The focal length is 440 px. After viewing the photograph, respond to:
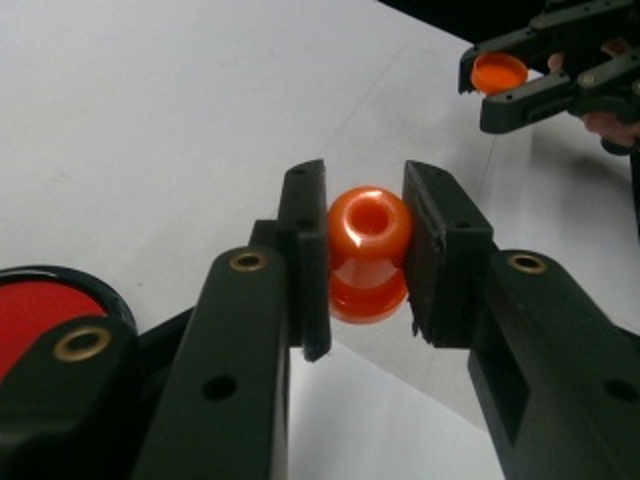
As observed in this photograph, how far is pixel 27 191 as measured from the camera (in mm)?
183

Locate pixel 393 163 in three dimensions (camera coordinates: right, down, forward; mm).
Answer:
(43, -45, 254)

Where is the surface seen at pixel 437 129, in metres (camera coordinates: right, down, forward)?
(0.079, -0.075, 0.289)

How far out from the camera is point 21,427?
0.047 metres

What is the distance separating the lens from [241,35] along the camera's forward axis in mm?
302

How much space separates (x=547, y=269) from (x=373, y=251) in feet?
0.118

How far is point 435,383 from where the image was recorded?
0.566 ft

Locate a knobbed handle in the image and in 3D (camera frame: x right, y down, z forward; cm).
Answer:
(367,253), at (1.1, 0.3, 9.7)

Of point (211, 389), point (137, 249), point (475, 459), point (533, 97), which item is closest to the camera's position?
point (211, 389)

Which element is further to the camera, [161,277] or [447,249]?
[161,277]

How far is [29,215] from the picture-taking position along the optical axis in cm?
17.6

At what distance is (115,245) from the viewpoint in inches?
6.97

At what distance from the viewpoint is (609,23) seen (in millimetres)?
217

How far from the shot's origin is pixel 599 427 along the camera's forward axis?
4.5 centimetres

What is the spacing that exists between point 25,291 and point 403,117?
23.2cm

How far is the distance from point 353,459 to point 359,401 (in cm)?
2.0

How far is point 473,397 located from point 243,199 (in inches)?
5.27

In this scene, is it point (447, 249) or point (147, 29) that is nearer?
point (447, 249)
